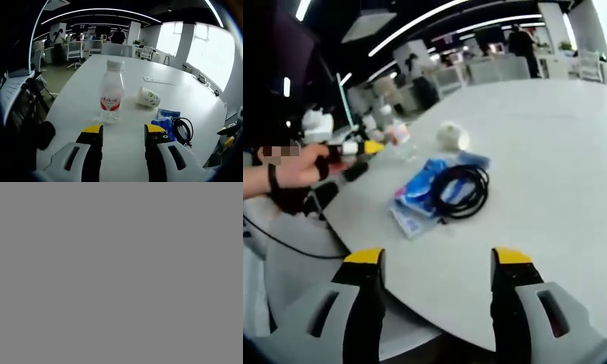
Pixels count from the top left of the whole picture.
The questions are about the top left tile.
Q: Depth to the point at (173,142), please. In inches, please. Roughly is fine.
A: 2
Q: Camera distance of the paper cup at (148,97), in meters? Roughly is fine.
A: 0.27
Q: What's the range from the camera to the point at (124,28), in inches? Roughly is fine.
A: 185
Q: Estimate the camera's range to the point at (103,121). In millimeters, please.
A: 218
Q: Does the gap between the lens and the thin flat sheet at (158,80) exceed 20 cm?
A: Yep.
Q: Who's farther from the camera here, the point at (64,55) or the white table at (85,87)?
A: point at (64,55)
